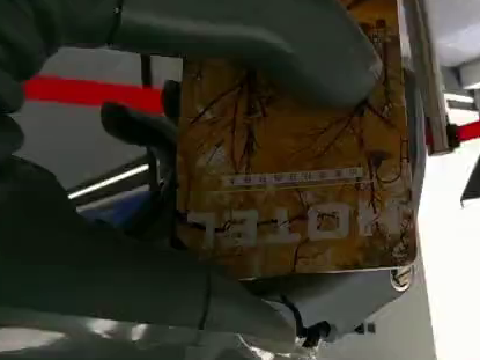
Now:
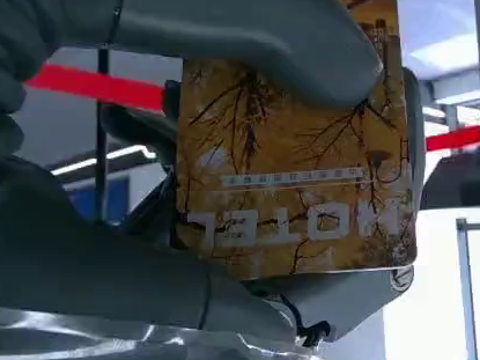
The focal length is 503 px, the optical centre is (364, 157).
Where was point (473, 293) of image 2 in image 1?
out of view
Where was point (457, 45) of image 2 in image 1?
out of view
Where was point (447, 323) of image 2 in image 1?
out of view
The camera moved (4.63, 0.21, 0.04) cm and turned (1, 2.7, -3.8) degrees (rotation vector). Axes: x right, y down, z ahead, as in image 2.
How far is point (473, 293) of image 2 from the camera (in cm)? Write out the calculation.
In image 1: out of view, so can't triangulate
Depth ≈ 360.3 cm
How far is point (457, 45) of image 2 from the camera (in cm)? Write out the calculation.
In image 1: out of view, so can't triangulate
Depth ≈ 302.6 cm
